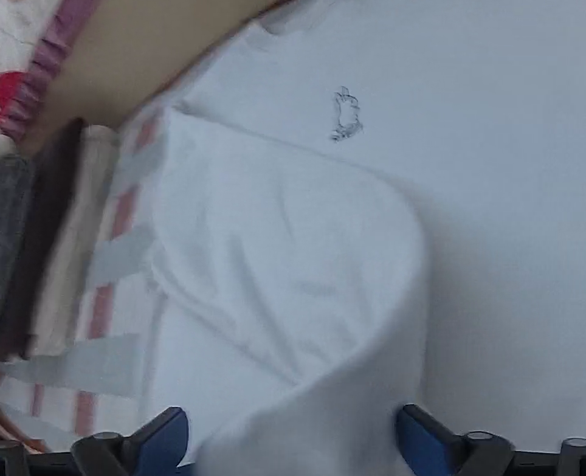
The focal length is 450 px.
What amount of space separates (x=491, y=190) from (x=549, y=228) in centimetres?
3.6

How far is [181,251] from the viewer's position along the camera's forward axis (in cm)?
36.4

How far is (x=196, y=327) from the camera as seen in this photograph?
0.327 meters

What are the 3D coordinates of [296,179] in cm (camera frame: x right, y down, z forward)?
(0.3, -3.8, 29.2)

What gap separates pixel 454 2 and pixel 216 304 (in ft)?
0.873

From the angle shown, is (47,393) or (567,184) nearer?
(567,184)

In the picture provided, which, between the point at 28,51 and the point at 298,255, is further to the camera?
the point at 28,51

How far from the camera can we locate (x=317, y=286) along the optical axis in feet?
0.794

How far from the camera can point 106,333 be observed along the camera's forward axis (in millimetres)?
468

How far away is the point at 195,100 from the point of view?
471 millimetres

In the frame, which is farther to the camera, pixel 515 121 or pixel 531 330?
pixel 515 121

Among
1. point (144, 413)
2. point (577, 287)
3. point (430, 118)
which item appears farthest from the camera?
point (144, 413)

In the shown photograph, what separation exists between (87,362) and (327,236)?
378mm

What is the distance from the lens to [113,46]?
0.561 m

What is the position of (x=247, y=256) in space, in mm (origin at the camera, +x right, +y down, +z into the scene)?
(-30, 12, 299)

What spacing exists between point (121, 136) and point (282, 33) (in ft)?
1.257

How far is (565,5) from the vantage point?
0.198 meters

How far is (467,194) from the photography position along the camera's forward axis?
210 mm

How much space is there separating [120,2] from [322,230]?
0.441m

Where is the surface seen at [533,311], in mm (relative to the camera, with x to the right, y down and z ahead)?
(99, 27, 166)

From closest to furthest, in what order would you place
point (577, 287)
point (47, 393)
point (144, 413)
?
point (577, 287), point (144, 413), point (47, 393)

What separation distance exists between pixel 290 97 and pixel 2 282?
43.5cm

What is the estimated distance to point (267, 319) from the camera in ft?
0.866
